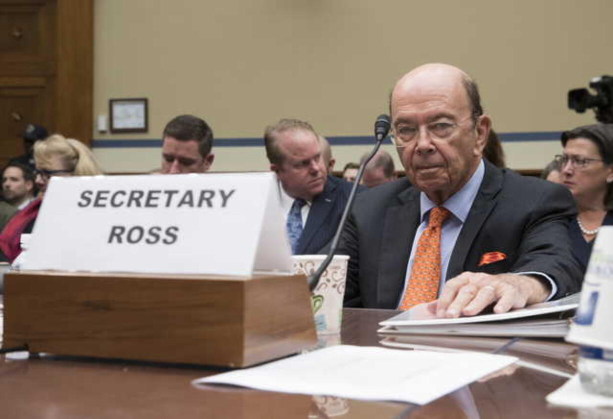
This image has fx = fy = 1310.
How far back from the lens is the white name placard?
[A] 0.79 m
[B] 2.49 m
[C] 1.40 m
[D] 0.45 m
C
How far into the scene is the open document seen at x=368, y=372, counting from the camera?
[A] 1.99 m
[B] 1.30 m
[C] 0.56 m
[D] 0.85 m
B
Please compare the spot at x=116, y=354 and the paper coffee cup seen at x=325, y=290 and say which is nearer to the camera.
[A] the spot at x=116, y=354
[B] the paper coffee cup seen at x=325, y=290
A
